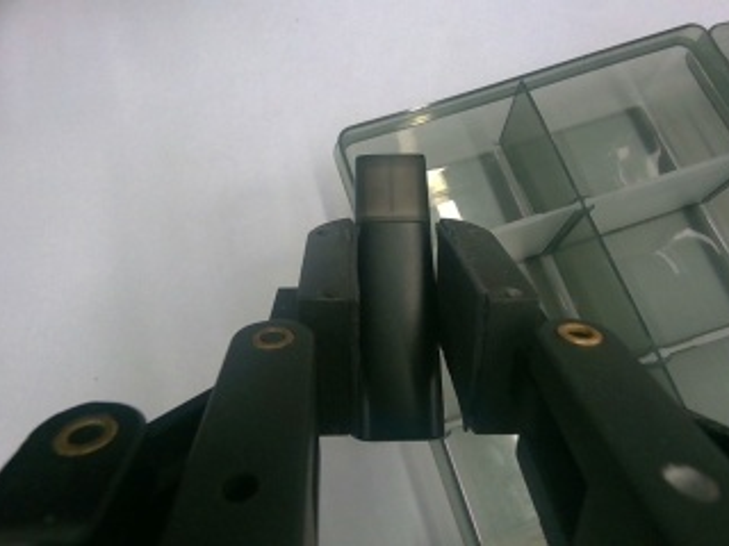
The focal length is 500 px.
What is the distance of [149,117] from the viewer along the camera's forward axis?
0.711 feet

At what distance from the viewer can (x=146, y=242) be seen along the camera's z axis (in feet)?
0.650

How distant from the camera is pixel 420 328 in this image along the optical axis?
0.098 metres

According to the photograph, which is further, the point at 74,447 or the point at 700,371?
the point at 700,371

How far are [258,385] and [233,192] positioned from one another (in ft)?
0.497

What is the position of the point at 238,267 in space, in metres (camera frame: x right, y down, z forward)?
(-0.049, -0.002, 0.192)

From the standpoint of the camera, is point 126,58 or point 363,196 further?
point 126,58

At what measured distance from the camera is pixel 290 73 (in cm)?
21.9

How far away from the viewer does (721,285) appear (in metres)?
0.177

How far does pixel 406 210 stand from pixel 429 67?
13.5 cm

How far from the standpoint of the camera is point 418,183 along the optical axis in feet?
0.355

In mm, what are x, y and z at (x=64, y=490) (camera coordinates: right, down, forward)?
(-31, 23, 51)

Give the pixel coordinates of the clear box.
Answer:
(677, 171)

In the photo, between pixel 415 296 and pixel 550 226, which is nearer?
pixel 415 296

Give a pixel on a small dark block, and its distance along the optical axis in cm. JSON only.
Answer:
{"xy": [395, 296], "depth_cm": 9.9}

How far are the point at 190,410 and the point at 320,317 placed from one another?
24 mm

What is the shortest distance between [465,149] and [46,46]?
205 millimetres

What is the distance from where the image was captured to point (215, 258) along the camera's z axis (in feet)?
0.638

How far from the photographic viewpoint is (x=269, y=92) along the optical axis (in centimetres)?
21.6
